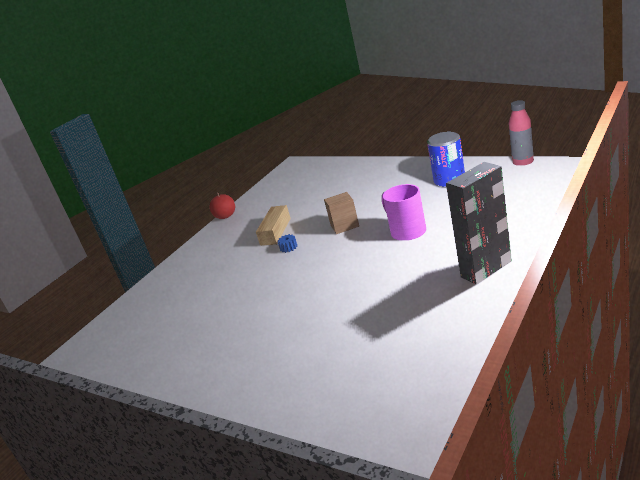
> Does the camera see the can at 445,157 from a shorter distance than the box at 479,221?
No.
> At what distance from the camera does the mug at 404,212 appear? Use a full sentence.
Measured from the camera, the mug at 404,212 is 1.29 m away.
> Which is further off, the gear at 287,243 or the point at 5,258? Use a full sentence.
Measured from the camera, the farther of the gear at 287,243 and the point at 5,258 is the point at 5,258.
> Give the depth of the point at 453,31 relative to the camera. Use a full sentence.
The point at 453,31 has a depth from the camera of 4.59 m.
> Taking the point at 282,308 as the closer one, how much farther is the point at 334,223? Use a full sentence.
The point at 334,223 is farther from the camera than the point at 282,308 by 0.18 m.
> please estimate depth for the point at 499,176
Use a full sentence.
Looking through the camera, the point at 499,176 is about 1.08 m away.
